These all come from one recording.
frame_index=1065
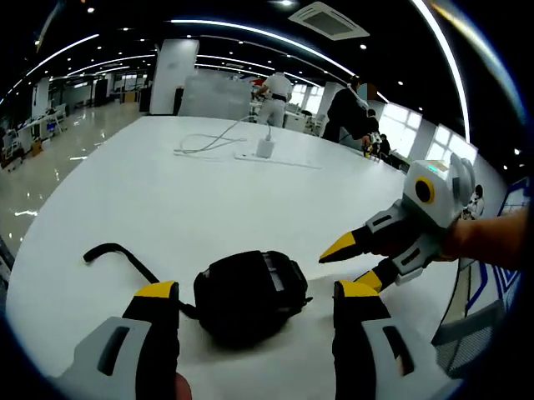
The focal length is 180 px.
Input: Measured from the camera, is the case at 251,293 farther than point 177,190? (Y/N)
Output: N
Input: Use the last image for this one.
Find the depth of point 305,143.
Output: 883 mm
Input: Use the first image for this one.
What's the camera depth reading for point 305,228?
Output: 291 mm
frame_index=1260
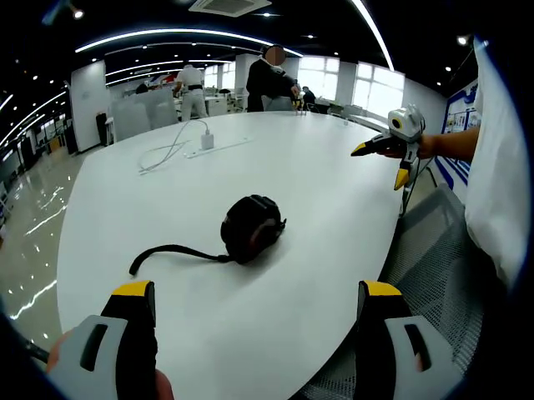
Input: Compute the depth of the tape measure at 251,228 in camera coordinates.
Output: 208 mm
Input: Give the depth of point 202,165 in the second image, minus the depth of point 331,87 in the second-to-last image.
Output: -4294 mm
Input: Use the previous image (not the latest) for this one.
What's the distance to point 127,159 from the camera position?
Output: 337 mm
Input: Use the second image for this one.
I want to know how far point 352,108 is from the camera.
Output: 3397 mm
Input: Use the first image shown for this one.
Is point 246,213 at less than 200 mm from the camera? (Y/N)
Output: N
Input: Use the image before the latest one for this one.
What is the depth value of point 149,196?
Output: 256 mm
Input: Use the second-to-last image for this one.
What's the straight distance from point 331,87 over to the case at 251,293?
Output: 6637 mm
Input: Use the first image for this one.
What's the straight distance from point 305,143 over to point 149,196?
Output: 820 mm
